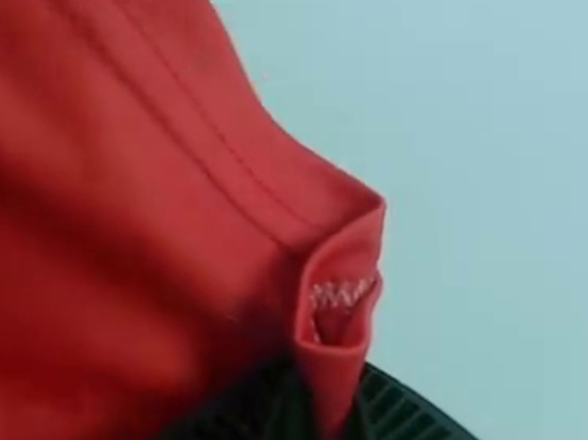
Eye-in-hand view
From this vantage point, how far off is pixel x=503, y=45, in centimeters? 29.3 cm
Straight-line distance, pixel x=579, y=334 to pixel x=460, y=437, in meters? 0.231 m
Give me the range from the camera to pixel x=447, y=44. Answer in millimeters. 293 mm
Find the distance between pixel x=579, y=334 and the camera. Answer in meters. 0.309 m
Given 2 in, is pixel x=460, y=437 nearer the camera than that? No
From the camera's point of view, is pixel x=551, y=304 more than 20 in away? No
